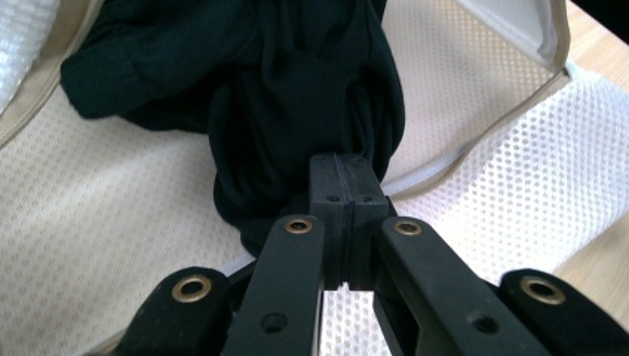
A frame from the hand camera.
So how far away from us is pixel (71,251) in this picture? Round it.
14 centimeters

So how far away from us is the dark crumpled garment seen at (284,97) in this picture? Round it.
10 centimeters

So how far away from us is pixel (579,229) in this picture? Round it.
17 centimeters

